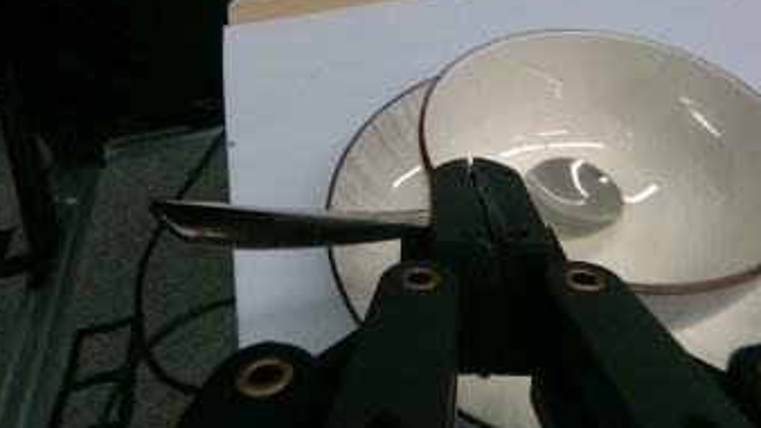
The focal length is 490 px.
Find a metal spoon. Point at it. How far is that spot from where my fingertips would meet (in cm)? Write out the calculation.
Where the fingertips would meet: at (469, 201), depth ~ 11.4 cm
Metal spoon: at (577, 197), depth ~ 18.6 cm
Ahead = object depth - fingertip depth = 18.6 - 11.4 = 7.2 cm
Right of the fingertips ~ 4.7 cm
Down from the fingertips ~ 0.3 cm
Distance = sqrt(ahead**2 + right**2 + down**2) = sqrt(7.2**2 + 4.7**2 + 0.3**2) = 8.6 cm
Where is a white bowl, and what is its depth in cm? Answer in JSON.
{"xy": [602, 97], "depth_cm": 19.5}
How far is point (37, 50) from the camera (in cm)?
102.6
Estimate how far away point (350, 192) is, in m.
0.196
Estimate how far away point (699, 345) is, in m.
0.162
